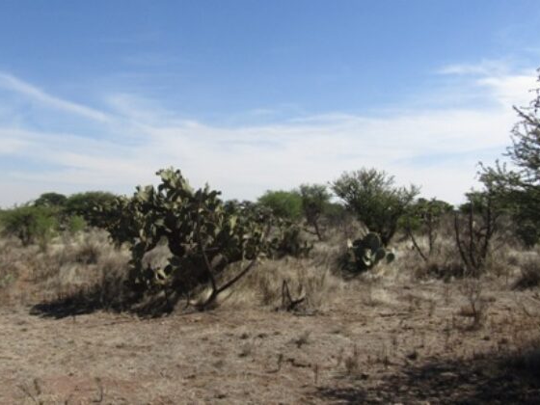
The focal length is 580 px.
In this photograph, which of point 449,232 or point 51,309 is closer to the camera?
point 51,309

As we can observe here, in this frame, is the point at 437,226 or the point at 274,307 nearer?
the point at 274,307

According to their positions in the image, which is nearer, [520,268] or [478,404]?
[478,404]

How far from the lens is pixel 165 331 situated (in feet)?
26.5

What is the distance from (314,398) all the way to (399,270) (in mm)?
8441

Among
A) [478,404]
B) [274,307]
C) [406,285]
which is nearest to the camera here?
[478,404]

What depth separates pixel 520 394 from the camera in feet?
17.3

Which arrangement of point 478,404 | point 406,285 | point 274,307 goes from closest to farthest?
point 478,404 < point 274,307 < point 406,285

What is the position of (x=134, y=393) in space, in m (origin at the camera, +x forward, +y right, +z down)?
(5.47, -1.29, 1.82)

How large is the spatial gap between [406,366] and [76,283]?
24.9 feet

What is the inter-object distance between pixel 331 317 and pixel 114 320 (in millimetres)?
3298

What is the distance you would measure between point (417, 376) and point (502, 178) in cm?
244

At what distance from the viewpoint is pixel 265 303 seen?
9.66 metres

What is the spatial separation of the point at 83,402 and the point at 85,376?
845 millimetres

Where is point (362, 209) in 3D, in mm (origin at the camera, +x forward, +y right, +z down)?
(19387, 3084, 244)

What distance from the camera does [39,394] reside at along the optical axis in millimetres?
5339

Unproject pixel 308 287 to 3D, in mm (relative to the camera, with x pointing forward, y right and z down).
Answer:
(9955, 655, 1471)

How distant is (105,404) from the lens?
5.15m

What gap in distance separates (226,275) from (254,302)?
131 centimetres

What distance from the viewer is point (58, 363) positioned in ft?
21.3

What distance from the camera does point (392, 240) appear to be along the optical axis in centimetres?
2070

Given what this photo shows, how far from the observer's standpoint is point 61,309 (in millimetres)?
9486

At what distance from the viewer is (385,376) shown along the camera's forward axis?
5879mm
